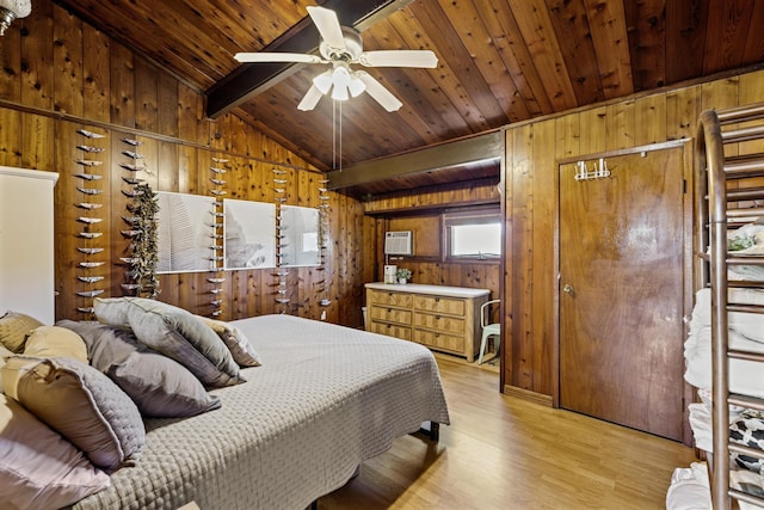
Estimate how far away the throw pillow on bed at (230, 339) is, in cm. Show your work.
Edge pixels: (199, 317), (261, 365)
Physical size ~ 41.4 cm
Apparent size = sqrt((261 - 199)**2 + (365 - 317)**2) = 78 px
Focal length ~ 330 px
Distance = focal length * physical size / apparent size = 330 * 41.4 / 78 = 175.2 cm
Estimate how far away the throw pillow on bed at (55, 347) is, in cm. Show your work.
Edge pixels: (24, 343), (87, 351)
Physical size ~ 26.1 cm
Apparent size = sqrt((87 - 24)**2 + (351 - 343)**2) = 64 px
Distance = focal length * physical size / apparent size = 330 * 26.1 / 64 = 134.6 cm
